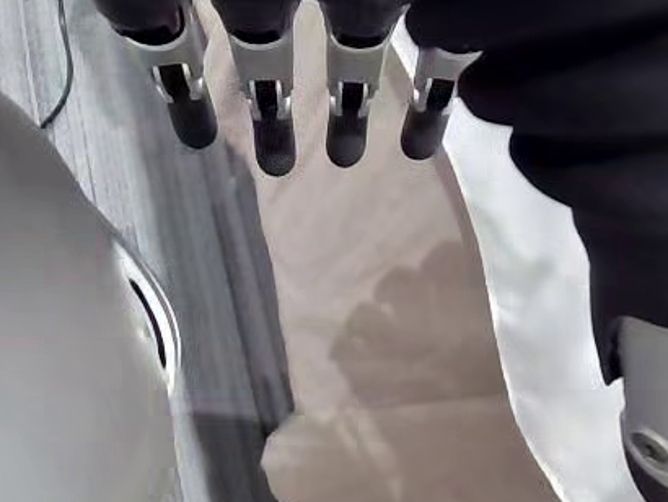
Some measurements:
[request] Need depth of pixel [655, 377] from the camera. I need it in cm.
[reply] 6.5cm
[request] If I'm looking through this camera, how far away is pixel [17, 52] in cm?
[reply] 66.0cm
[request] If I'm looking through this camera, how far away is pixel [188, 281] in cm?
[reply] 63.7cm
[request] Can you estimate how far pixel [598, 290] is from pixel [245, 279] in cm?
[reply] 60.4cm
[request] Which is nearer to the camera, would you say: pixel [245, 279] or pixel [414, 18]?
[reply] Pixel [414, 18]
